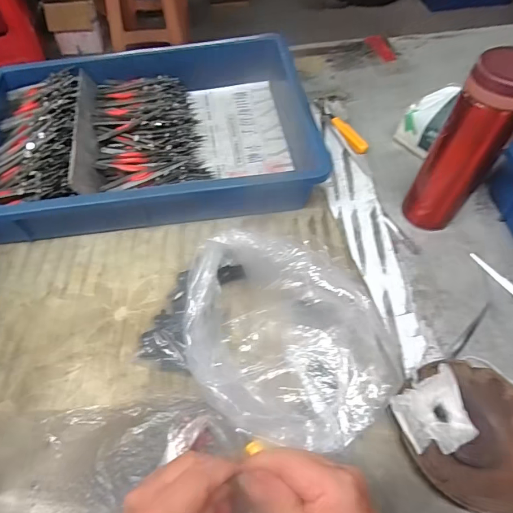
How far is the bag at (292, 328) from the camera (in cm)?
33.9
